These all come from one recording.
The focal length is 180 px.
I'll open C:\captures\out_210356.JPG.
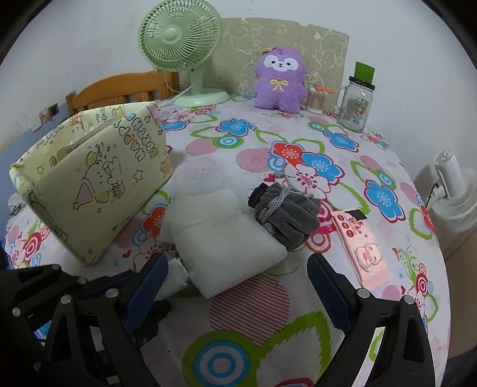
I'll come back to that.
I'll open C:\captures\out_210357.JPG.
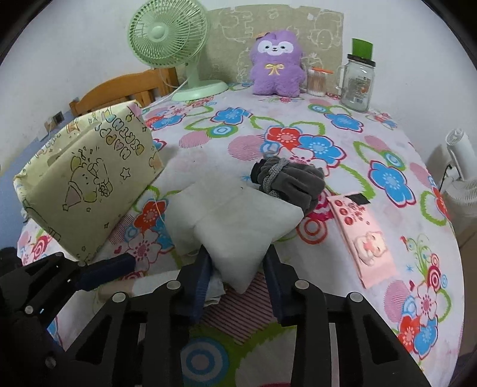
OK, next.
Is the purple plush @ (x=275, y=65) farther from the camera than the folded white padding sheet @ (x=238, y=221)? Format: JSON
{"answer": true}
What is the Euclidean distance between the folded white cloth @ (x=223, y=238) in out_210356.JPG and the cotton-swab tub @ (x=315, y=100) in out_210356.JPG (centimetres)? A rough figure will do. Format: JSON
{"answer_cm": 47}
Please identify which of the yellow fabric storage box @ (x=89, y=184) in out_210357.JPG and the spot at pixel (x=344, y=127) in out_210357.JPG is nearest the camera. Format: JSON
{"answer": "yellow fabric storage box @ (x=89, y=184) in out_210357.JPG"}
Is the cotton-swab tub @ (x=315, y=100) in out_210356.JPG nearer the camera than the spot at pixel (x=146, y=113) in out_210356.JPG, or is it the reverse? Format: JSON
{"answer": "spot at pixel (x=146, y=113) in out_210356.JPG"}
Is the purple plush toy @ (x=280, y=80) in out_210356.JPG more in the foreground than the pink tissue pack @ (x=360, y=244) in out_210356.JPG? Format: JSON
{"answer": false}
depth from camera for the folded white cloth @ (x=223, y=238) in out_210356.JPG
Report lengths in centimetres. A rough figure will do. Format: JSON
{"answer_cm": 13}
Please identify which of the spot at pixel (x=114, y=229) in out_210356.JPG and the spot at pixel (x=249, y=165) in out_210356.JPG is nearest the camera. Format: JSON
{"answer": "spot at pixel (x=114, y=229) in out_210356.JPG"}
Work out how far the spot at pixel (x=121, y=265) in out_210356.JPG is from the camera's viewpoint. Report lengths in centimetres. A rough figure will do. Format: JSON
{"answer_cm": 13}
